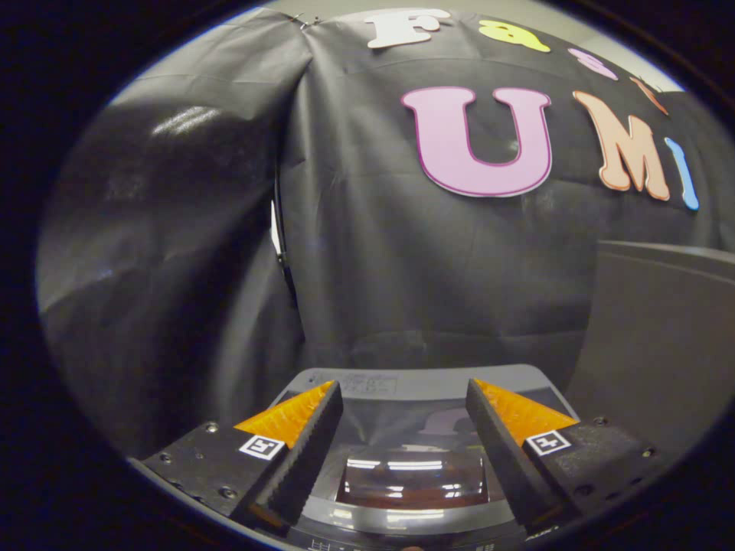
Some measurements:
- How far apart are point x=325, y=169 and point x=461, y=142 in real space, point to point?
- Approx. 21.2 cm.
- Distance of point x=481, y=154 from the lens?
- Approx. 30.2 cm.
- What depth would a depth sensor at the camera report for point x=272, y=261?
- Approx. 37.6 cm.
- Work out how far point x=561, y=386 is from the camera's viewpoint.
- Approx. 31.6 cm.
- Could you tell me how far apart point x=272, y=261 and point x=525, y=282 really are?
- Approx. 38.9 cm.
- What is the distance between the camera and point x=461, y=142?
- Approx. 30.5 cm.
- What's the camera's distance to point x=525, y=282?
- Approx. 32.1 cm.
